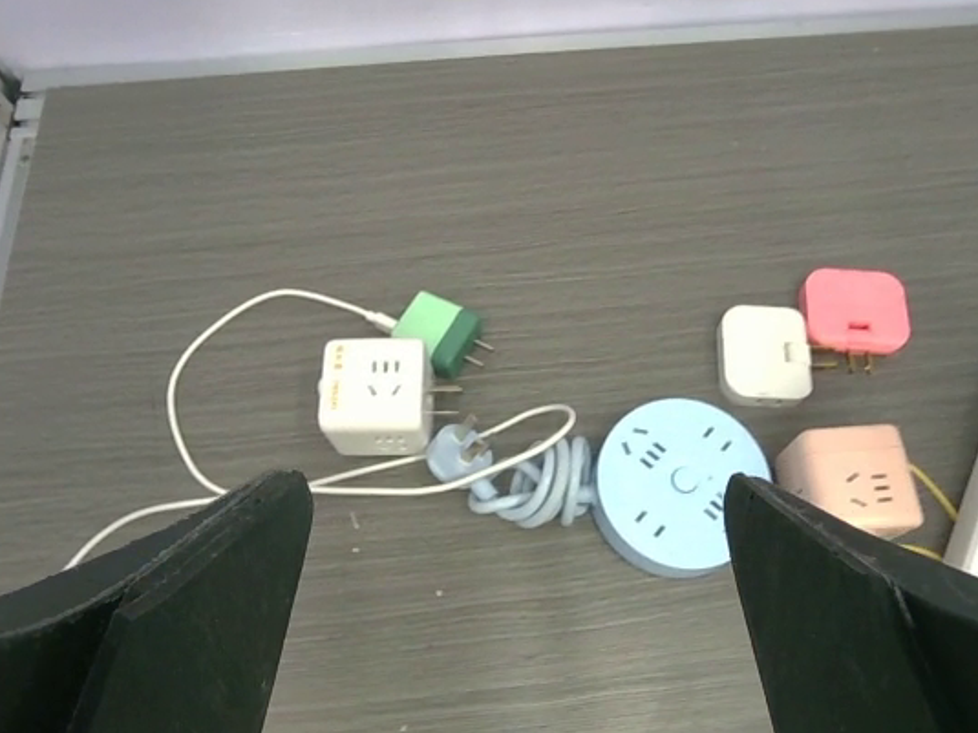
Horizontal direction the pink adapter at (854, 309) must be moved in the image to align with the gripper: left.
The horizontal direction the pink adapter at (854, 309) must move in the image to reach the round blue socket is left.
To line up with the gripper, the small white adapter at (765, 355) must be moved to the left in this image.
